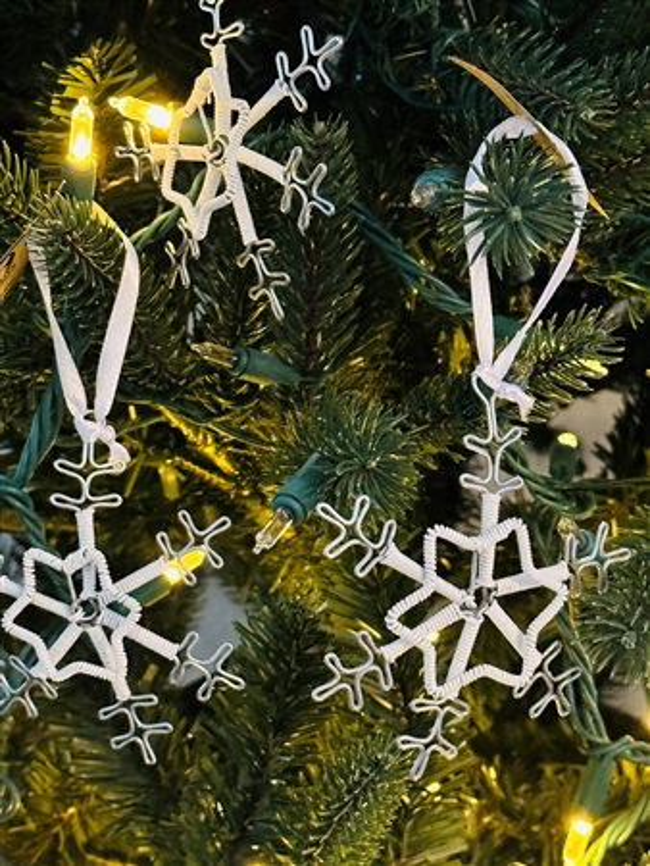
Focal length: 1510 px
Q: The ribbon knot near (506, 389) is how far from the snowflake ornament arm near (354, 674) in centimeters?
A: The distance of the snowflake ornament arm near (354, 674) from the ribbon knot near (506, 389) is about 8.4 cm.
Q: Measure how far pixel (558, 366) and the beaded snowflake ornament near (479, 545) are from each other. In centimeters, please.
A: The distance of pixel (558, 366) from the beaded snowflake ornament near (479, 545) is about 5.4 cm.
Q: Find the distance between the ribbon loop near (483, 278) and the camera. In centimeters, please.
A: The ribbon loop near (483, 278) lies at roughly 38.8 cm from the camera.
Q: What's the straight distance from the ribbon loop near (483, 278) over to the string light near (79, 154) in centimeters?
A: The Euclidean distance from the ribbon loop near (483, 278) to the string light near (79, 154) measures 10.9 cm.
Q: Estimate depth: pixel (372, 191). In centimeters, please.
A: The z-distance from the camera to pixel (372, 191) is 48.2 cm.
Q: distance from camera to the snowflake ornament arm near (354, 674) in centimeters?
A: From the look of it, the snowflake ornament arm near (354, 674) is 39.4 cm from the camera.
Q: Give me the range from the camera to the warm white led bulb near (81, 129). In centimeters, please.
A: From the look of it, the warm white led bulb near (81, 129) is 39.0 cm from the camera.
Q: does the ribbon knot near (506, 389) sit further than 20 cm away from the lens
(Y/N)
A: Y
